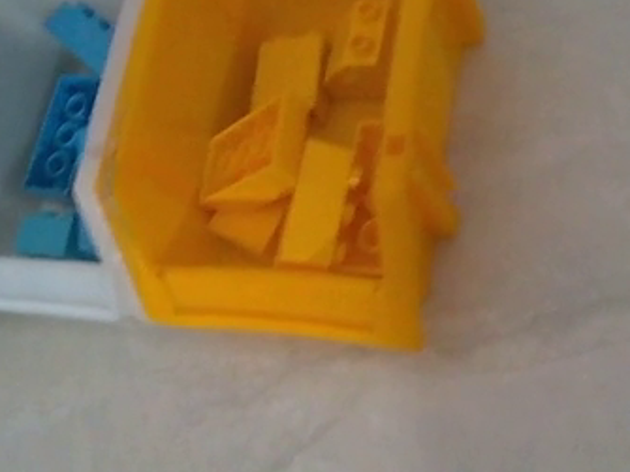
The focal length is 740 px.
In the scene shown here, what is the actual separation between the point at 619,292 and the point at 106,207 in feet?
0.630

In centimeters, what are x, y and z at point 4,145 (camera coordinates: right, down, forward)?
(-15.5, -4.5, 38.0)

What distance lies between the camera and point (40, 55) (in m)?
0.396

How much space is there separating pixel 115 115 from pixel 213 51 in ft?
0.209

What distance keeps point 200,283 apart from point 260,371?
5.4 cm

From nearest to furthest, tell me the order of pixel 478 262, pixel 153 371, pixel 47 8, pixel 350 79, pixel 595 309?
pixel 595 309
pixel 478 262
pixel 350 79
pixel 153 371
pixel 47 8

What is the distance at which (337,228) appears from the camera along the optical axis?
27.7 cm

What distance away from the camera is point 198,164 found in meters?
0.319

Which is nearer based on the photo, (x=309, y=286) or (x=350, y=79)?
(x=309, y=286)

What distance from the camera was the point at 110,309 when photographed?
0.308m

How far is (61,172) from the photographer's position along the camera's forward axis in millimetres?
363

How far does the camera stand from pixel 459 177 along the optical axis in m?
0.308

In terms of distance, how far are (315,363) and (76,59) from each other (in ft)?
0.726

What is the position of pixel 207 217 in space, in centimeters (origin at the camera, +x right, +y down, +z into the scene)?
(-4.6, -0.8, 32.1)

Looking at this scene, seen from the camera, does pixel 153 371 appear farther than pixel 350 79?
Yes

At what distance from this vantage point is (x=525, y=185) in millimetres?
295

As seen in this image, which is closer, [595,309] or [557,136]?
[595,309]

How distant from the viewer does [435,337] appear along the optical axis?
290mm

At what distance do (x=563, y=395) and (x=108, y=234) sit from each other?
17.9cm

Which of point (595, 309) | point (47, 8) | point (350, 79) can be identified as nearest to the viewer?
point (595, 309)

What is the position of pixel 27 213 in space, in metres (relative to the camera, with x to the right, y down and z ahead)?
(-0.149, -0.011, 0.391)

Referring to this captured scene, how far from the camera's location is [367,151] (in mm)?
300

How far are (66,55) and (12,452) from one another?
0.209 meters
